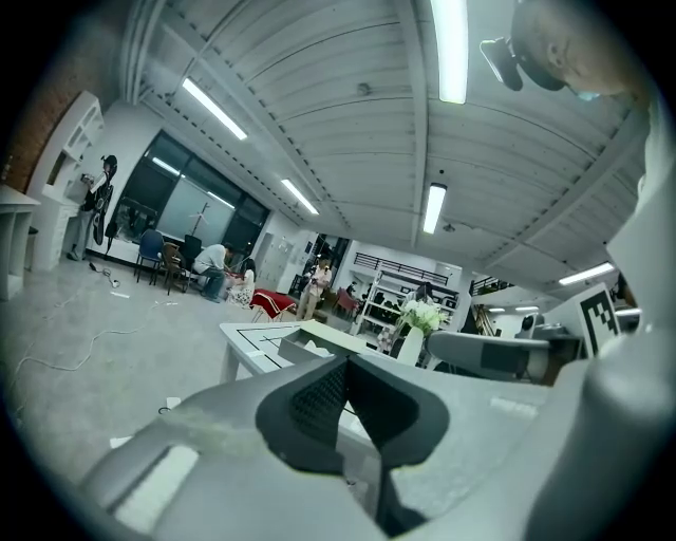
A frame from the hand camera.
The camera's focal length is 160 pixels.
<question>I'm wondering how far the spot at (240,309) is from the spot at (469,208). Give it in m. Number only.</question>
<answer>4.22</answer>
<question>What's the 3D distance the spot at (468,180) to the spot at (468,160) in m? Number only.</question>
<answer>0.32</answer>
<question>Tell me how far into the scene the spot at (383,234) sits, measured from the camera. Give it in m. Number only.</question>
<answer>4.06</answer>
